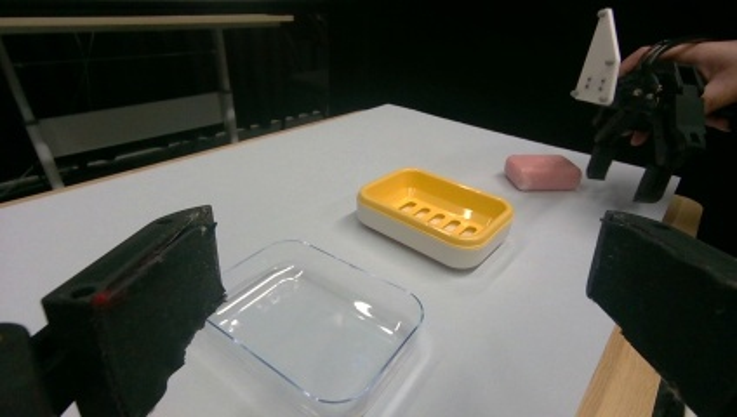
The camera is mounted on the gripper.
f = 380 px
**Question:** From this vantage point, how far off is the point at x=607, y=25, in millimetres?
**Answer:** about 365 mm

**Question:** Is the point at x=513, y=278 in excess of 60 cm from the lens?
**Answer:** no

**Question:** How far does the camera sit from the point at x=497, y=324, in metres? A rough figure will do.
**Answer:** about 0.27 m

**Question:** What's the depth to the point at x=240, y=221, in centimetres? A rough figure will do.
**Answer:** about 37 cm

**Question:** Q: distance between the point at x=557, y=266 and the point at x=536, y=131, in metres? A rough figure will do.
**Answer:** about 0.62 m

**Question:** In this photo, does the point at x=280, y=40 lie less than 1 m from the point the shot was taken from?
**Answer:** no

